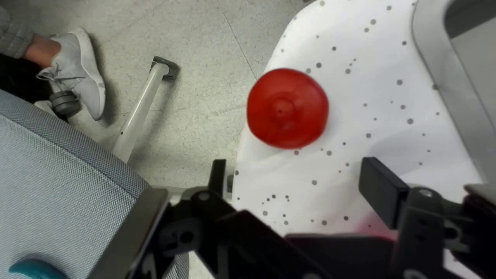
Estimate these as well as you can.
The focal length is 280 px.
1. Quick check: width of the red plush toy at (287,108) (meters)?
About 0.042m.
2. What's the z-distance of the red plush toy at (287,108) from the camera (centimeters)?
About 14.0cm.
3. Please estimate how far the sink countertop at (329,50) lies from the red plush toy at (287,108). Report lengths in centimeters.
About 5.0cm.
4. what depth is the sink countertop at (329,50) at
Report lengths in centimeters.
About 16.2cm.
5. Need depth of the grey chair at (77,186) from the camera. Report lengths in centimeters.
About 30.7cm.
